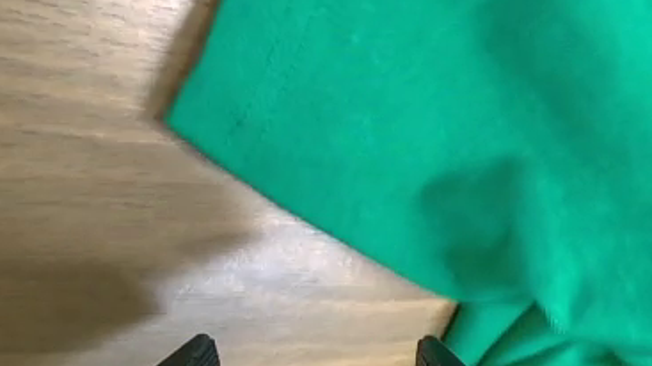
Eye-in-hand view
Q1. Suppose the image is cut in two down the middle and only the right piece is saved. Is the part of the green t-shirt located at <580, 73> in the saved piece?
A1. yes

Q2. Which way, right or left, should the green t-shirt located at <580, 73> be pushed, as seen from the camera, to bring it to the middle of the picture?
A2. left

